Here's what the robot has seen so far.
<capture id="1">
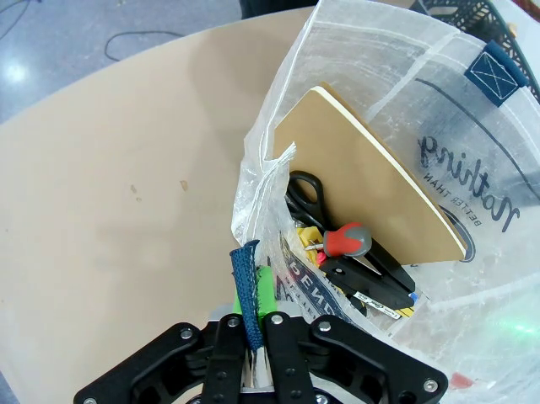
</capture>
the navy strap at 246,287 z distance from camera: 5 in
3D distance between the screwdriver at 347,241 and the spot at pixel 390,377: 5 in
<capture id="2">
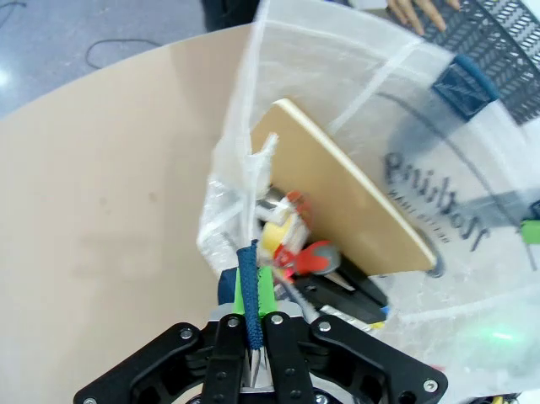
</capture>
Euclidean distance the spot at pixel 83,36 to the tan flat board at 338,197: 66 in
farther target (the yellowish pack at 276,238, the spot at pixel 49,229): the spot at pixel 49,229
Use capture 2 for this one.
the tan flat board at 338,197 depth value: 8 in
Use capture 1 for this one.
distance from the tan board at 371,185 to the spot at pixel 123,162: 11 in
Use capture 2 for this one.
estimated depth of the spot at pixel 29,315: 10 in
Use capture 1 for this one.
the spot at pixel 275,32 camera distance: 15 in
